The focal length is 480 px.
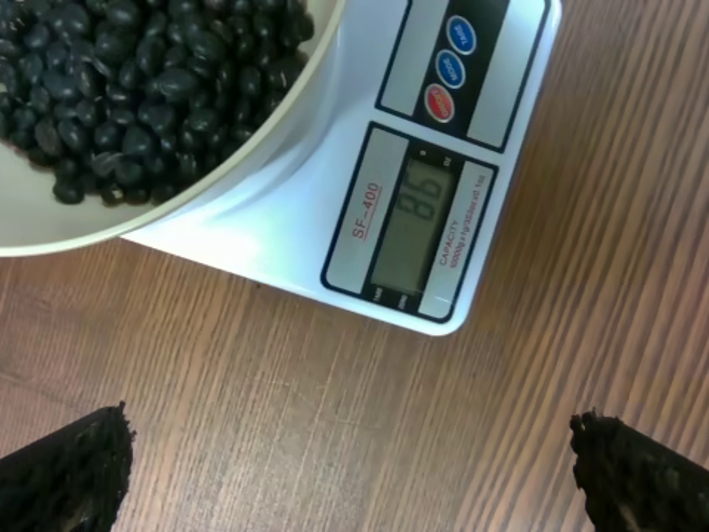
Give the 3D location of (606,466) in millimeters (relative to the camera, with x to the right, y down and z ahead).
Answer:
(48, 38, 89)

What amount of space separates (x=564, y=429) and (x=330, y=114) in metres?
0.17

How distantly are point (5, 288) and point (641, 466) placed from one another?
24.7 cm

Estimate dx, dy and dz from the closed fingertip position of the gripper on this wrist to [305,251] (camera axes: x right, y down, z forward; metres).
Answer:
(-0.021, -0.039, 0.094)

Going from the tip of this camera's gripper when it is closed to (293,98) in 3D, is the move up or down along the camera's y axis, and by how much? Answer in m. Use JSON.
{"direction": "up", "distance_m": 0.071}

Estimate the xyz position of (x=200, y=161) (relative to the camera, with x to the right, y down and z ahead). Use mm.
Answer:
(-51, -35, 160)

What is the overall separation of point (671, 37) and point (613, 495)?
207 millimetres

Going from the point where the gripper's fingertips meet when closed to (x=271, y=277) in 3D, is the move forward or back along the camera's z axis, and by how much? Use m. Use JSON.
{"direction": "forward", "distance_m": 0.094}

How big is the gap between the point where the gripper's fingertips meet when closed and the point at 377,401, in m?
0.12

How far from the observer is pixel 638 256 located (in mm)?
207

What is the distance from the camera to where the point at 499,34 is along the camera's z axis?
0.19 meters

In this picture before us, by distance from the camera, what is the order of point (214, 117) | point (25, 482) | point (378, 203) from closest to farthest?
point (25, 482) < point (214, 117) < point (378, 203)

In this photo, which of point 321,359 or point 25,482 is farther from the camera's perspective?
point 321,359

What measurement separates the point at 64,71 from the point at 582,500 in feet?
0.88

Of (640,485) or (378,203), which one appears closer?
(640,485)

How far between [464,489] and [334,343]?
0.09 meters

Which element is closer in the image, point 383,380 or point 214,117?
point 214,117

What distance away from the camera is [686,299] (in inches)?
8.14

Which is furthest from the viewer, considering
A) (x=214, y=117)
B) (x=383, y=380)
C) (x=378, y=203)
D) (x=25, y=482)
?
(x=383, y=380)

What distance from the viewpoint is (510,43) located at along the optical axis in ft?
0.62

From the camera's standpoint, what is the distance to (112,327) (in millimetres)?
214

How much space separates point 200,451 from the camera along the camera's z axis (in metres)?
0.21

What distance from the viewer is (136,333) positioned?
0.21 metres

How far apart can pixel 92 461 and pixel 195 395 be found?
0.14m

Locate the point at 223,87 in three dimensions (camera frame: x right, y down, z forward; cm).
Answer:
(-4.3, -5.8, 15.8)

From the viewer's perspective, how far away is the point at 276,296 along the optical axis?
21.2 cm

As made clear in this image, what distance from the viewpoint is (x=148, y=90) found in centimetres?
15.9
